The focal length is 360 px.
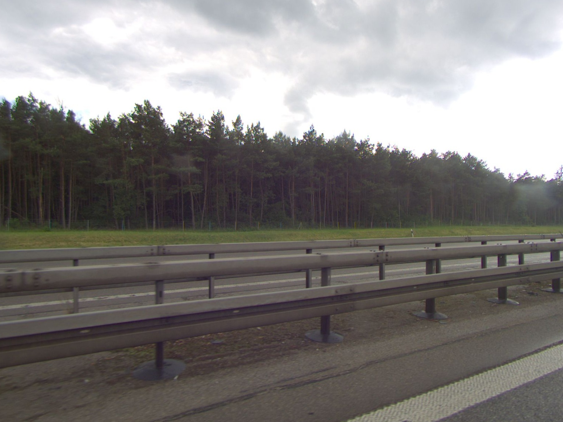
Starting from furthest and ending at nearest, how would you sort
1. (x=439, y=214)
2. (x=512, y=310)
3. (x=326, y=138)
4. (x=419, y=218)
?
(x=439, y=214) > (x=419, y=218) > (x=326, y=138) > (x=512, y=310)

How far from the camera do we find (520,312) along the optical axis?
232 inches

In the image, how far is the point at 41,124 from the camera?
41229 millimetres

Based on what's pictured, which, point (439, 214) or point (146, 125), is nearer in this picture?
point (146, 125)

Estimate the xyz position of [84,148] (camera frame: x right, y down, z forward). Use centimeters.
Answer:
(-2183, -661, 3948)

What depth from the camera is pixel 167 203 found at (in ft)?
221

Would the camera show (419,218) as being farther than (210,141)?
Yes

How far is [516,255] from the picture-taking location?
11.4 meters

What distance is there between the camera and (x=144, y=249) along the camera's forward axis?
539 centimetres

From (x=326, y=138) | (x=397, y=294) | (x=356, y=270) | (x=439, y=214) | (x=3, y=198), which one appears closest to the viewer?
(x=356, y=270)

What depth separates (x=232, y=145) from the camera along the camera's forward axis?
49874mm

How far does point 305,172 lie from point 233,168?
38.3ft

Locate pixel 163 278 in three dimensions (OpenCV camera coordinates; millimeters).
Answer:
(-1107, 608, 3368)

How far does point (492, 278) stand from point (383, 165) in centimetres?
5847

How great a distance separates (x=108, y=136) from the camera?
132 ft

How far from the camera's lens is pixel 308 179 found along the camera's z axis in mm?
60144

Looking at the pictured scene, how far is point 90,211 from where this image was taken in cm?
4456

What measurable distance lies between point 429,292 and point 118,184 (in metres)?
41.0

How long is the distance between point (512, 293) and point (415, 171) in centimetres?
6410

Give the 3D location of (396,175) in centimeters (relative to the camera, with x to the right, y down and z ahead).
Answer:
(2052, -613, 6576)

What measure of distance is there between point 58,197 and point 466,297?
158 ft

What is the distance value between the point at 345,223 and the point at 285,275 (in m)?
59.5

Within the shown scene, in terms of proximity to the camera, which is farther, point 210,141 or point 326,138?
point 326,138
